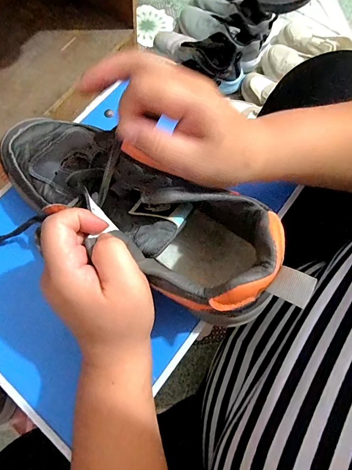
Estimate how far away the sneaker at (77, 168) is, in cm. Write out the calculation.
Edge pixels: (5, 134), (270, 295)
Physical span across the line of sight ≈ 25.5 cm
Span in the image = √((270 - 5)² + (295 - 134)²) = 310 px
Focal length ≈ 300 px
Depth = focal length × physical span / span in the image = 300 × 25.5 / 310 = 24.7 cm
